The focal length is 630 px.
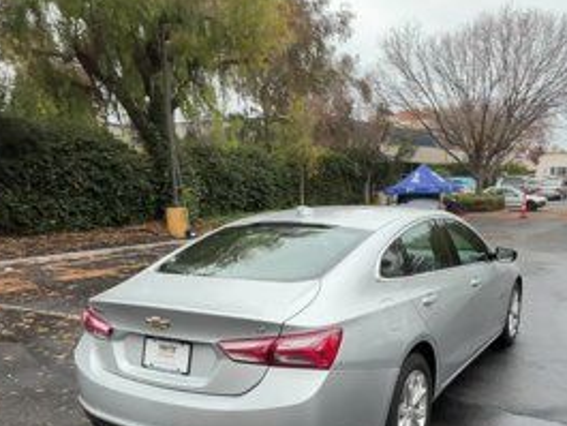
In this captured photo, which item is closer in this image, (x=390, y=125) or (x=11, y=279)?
(x=11, y=279)

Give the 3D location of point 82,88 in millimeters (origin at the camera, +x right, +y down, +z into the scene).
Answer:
(-5304, -3163, 18436)

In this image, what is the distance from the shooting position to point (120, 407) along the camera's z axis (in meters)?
3.22

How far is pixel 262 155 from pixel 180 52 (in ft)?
25.9

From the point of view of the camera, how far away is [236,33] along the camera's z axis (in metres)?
16.2

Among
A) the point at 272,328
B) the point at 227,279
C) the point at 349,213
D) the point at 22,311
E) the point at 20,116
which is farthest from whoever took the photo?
the point at 20,116

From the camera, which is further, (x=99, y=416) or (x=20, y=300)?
(x=20, y=300)

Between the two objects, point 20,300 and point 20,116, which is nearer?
point 20,300

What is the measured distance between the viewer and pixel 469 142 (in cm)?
2832

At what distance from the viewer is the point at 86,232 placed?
1693 centimetres

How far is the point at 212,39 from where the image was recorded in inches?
631

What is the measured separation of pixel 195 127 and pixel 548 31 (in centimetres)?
1455

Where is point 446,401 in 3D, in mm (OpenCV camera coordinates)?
(1232, 1420, 4496)

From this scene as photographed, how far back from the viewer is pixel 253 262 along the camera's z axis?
3.79 metres

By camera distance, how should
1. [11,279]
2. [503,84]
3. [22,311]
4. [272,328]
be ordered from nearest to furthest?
[272,328] → [22,311] → [11,279] → [503,84]

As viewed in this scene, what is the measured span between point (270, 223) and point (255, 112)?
74.6ft

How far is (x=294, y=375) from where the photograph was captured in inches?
113

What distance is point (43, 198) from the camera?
16035 millimetres

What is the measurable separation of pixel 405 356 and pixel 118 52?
1538 centimetres

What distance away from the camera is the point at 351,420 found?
9.75 feet

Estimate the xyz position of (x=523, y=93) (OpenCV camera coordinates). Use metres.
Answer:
(9.99, -4.81, 26.35)

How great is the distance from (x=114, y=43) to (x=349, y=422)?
1540 cm

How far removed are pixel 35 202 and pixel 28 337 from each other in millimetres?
9694
